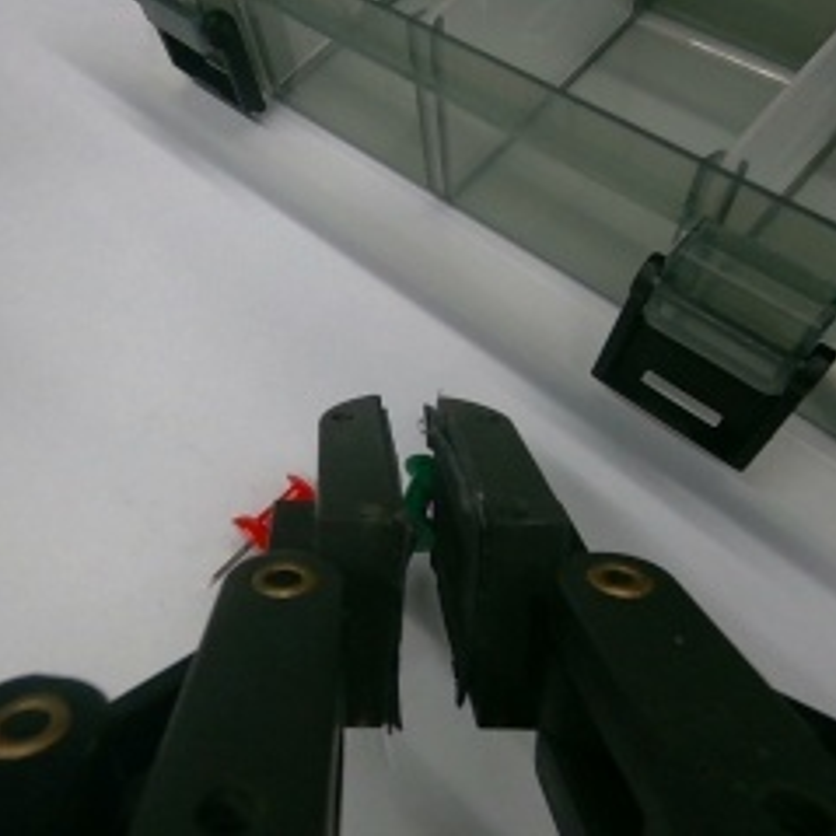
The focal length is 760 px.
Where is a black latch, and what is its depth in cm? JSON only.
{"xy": [715, 355], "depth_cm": 10.3}
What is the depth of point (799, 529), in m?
0.113
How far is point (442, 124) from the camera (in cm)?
12.6
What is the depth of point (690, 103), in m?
0.148
